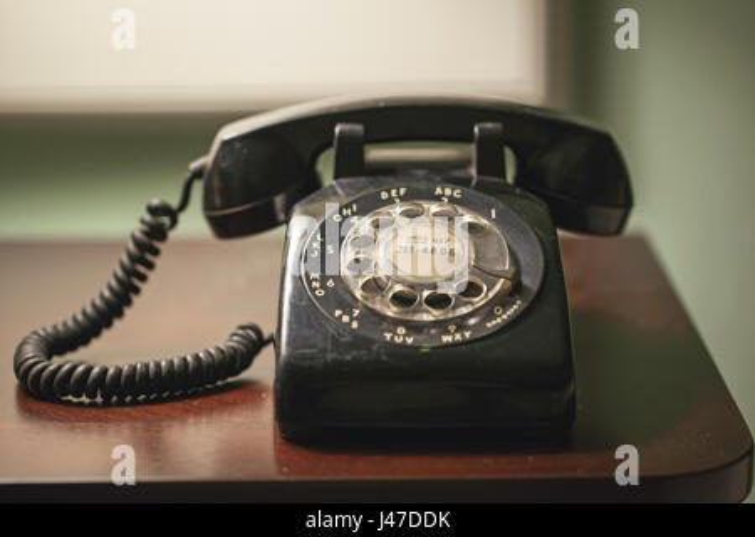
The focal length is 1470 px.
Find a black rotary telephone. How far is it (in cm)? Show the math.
Pixel: (381, 264)
Edges: (19, 349), (628, 208)
Size in the image = sqrt((628 - 19)**2 + (349 - 208)**2) = 625 px
Actual size ~ 32.1 cm
Depth = focal length * actual size / size in the image = 1470 * 32.1 / 625 = 75.5 cm
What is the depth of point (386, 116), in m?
0.831
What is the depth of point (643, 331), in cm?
85.6
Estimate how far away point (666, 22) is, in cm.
106.9
